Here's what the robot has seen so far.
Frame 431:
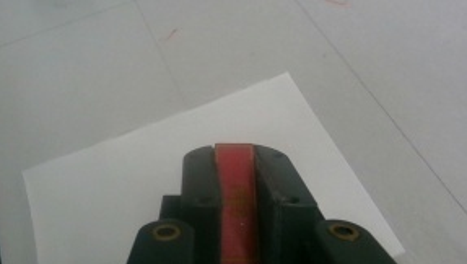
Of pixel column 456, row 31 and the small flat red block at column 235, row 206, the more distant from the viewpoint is pixel column 456, row 31.
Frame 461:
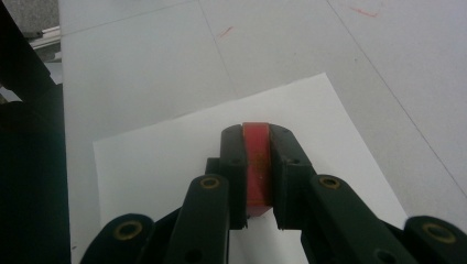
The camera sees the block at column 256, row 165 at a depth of 3.6 inches.
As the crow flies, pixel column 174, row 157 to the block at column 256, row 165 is 2.4 inches.
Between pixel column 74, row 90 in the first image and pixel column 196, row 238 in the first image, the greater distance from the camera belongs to pixel column 74, row 90 in the first image.
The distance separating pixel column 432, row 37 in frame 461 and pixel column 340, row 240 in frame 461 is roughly 7.2 inches.
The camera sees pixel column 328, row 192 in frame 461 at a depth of 2.6 inches.
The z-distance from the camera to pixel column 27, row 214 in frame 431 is 6.2 inches.
